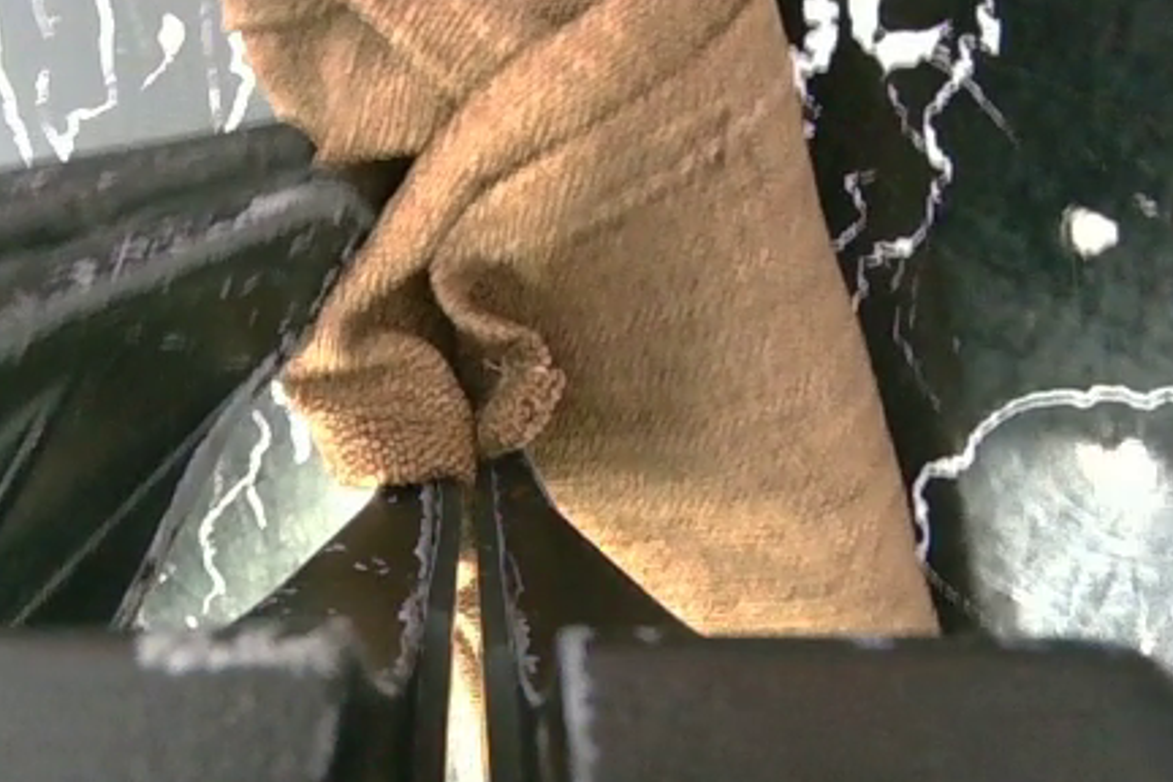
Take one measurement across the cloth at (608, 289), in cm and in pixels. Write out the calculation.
Physical span: about 6.0 cm
Edge pixels: (309, 337), (832, 254)
Apparent span = sqrt((832 - 309)^2 + (337 - 254)^2) = 530 px
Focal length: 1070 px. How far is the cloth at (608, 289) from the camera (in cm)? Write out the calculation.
Distance = focal length * physical span / apparent span = 1070 * 6.0 / 530 = 12.1 cm
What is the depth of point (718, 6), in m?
0.109
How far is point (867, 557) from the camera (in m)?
0.131
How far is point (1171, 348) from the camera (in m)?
0.114
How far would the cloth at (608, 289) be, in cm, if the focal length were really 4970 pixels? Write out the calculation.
Distance = focal length * physical span / apparent span = 4970 * 6.0 / 530 = 56.3 cm
